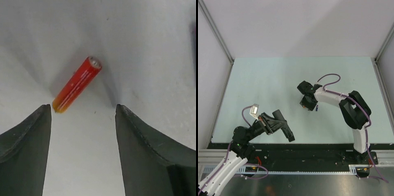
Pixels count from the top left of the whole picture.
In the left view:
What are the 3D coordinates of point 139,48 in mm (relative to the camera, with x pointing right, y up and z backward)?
(22, 26, -129)

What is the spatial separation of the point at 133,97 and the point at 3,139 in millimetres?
82

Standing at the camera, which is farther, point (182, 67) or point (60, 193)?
point (60, 193)

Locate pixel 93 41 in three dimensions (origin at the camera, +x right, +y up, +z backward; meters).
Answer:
(-0.002, 0.031, -0.131)

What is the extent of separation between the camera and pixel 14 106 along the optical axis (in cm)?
17.1

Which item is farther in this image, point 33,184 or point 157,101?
point 157,101

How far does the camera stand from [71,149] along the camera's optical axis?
18.7cm

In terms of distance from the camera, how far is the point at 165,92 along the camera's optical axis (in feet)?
0.47

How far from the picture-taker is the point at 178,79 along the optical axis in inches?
5.36

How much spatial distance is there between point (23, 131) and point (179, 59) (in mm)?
86

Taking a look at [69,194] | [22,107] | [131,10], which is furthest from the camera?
[69,194]

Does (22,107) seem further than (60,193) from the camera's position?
No

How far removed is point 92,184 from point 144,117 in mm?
89

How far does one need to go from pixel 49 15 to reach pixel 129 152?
0.264 feet

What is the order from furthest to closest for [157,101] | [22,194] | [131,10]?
[157,101]
[131,10]
[22,194]

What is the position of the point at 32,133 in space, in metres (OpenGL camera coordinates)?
(-0.027, -0.015, -0.100)

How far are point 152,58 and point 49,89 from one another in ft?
0.22

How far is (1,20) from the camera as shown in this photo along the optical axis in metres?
0.13

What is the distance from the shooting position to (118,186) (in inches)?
8.10

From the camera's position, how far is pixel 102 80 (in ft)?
0.48

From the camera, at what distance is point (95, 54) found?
13.5cm

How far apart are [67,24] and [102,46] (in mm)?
22

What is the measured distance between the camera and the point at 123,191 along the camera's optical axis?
8.21 inches
